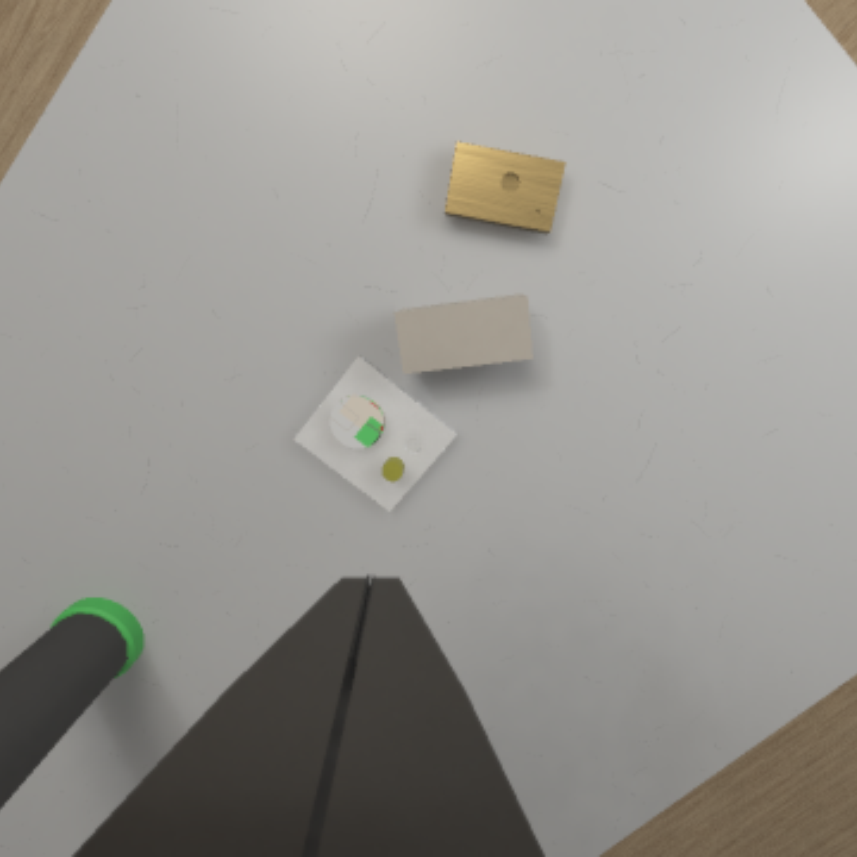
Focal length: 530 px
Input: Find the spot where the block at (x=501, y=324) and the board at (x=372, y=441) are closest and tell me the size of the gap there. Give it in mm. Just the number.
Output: 22
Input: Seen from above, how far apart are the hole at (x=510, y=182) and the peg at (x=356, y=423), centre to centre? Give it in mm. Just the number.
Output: 235
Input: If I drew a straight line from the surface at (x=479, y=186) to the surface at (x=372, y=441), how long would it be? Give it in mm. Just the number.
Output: 230
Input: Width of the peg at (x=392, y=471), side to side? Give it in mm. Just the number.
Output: 19
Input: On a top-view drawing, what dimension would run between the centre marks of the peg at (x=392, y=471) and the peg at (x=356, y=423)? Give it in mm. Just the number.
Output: 54
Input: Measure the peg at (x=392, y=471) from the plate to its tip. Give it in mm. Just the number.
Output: 15
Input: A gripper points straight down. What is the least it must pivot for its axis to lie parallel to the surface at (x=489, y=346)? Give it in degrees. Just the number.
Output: 90
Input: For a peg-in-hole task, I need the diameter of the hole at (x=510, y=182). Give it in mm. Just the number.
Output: 15
